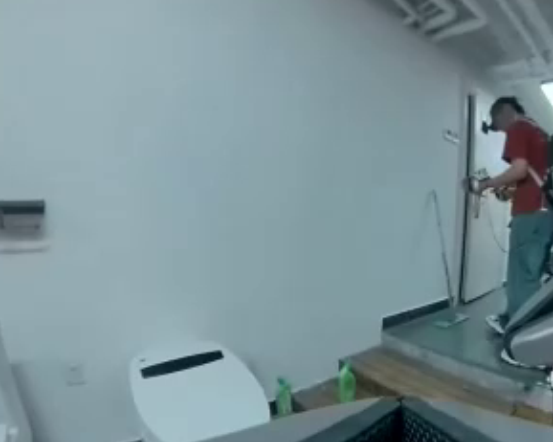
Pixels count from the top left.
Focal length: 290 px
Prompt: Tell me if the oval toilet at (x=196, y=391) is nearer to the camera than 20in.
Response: No

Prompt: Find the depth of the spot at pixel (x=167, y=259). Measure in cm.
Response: Roughly 124.8cm.

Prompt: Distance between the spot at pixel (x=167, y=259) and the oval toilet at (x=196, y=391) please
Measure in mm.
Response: Looks like 538mm.

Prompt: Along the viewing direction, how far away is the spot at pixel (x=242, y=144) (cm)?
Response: It's about 137.4cm away.

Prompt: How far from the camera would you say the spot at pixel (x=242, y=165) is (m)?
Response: The camera is 1.375m from the spot at pixel (x=242, y=165).

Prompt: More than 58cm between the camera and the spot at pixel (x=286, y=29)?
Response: Yes

